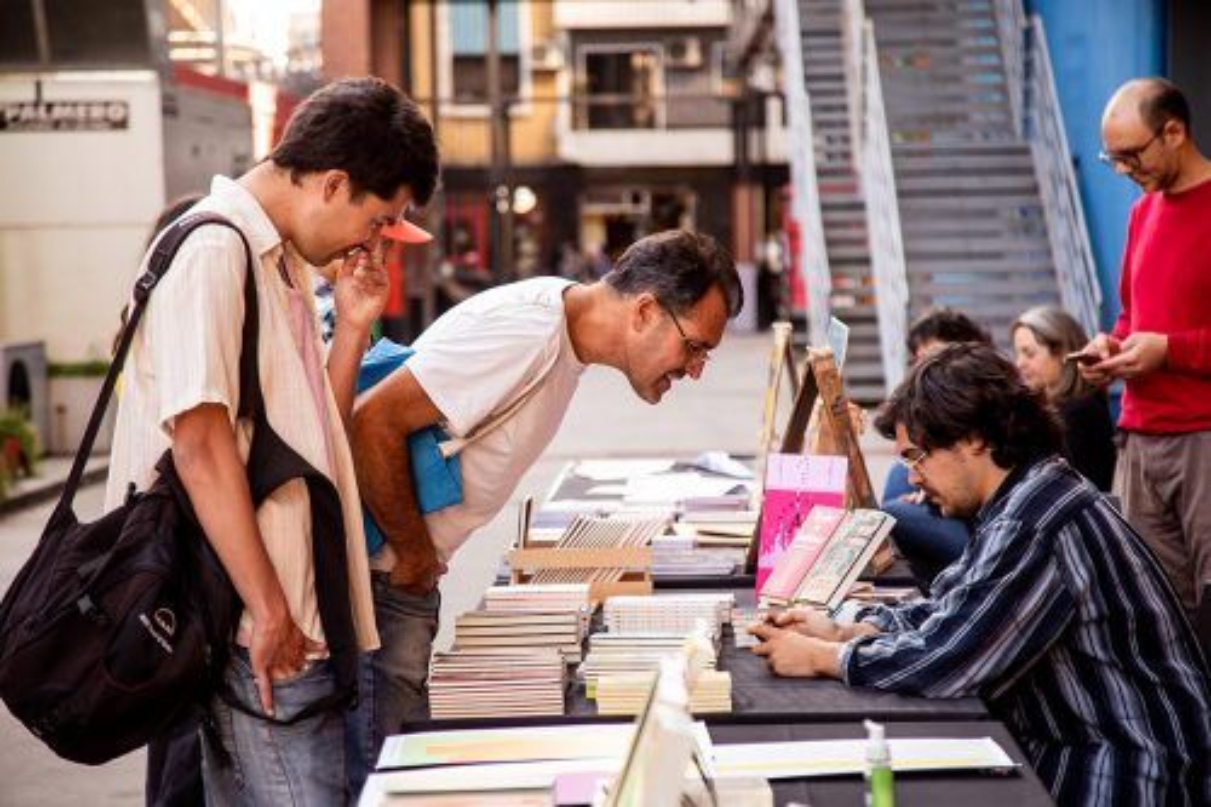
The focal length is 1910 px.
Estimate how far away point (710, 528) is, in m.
5.660
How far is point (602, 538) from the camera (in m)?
4.730
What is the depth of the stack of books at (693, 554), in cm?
513.7
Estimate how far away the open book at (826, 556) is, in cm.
433.6
